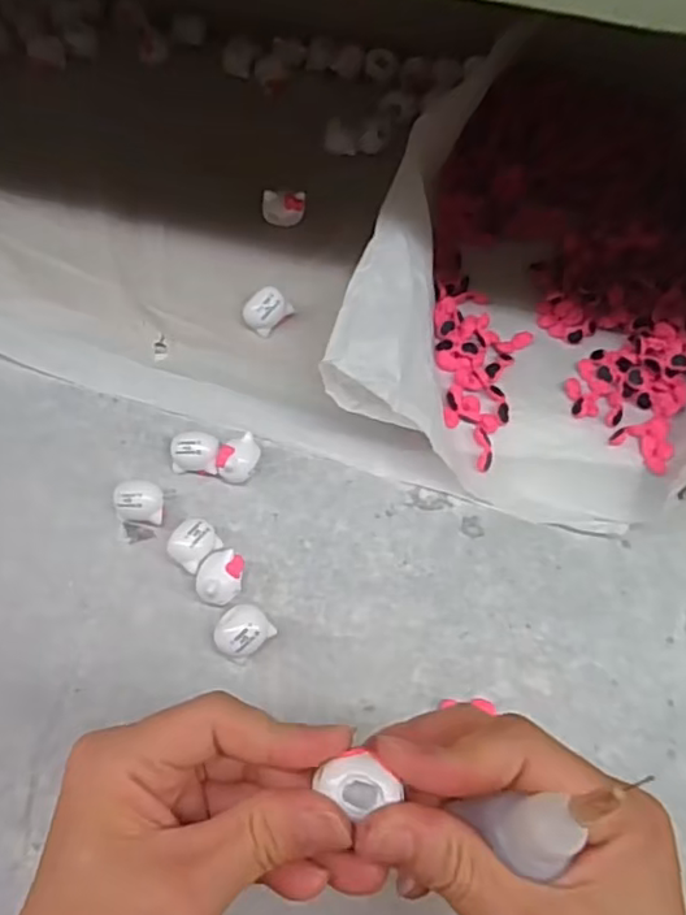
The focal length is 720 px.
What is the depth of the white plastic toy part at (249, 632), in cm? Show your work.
Opposite edges: (218, 651), (263, 610)
Physical size ≈ 2.9 cm
Size in pixels = √((263 - 218)² + (651 - 610)²) = 61 px
Distance from the camera = focal length × physical size / size in pixels = 720 × 2.9 / 61 = 34.2 cm
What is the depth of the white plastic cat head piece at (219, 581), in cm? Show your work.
Opposite edges: (220, 550), (220, 606)
Physical size ≈ 2.7 cm
Size in pixels = 606 - 550 = 56 px
Distance from the camera = focal length × physical size / size in pixels = 720 × 2.7 / 56 = 34.7 cm
